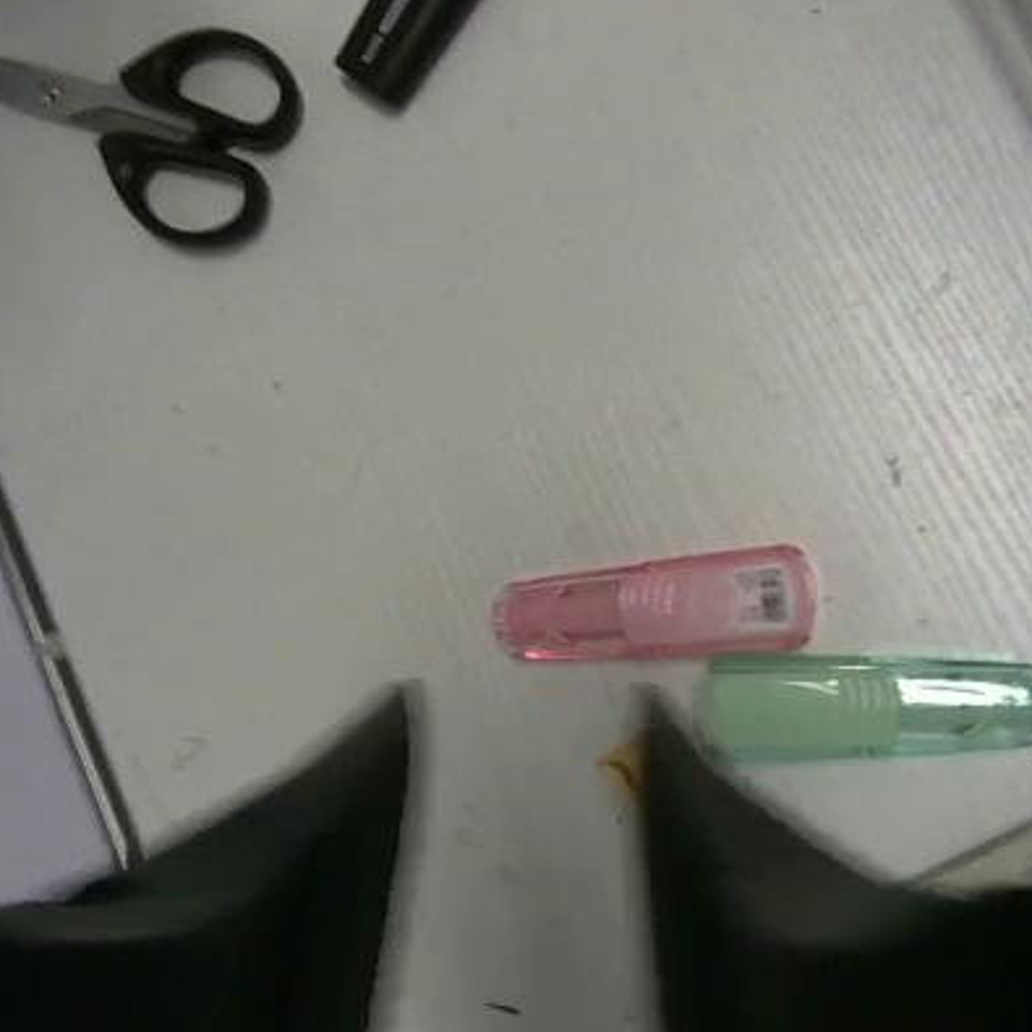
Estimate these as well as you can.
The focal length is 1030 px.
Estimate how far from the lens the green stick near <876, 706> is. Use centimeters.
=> I'd estimate 24.9 cm.
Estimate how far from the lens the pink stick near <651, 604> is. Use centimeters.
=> I'd estimate 26.3 cm.
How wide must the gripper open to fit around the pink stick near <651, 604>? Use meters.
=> I'd estimate 0.026 m.
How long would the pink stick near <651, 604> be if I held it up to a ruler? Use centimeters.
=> It's about 8.5 cm long.
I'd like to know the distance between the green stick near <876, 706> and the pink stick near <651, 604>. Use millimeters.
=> Straight line: 61 mm.
